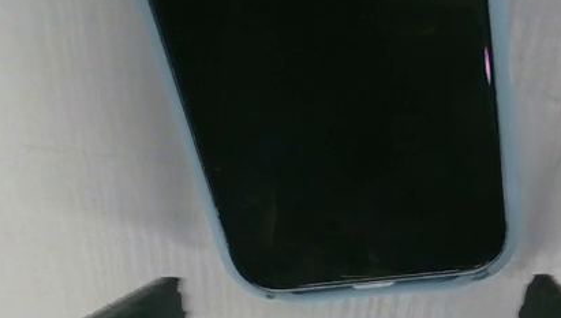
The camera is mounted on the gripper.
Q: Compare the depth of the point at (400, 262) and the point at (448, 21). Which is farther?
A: The point at (400, 262).
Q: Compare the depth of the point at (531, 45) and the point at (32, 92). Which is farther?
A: The point at (32, 92).
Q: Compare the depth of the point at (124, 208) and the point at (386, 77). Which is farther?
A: The point at (124, 208).
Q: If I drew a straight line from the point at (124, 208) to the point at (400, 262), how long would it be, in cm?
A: Approximately 7.7 cm.
